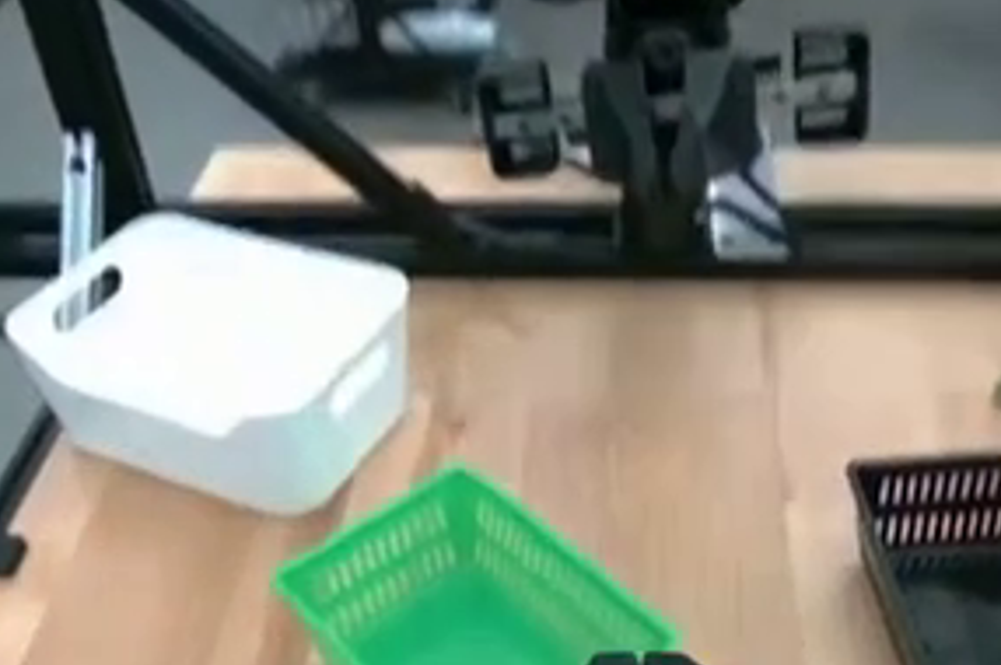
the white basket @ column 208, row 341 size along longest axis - 0.213 m
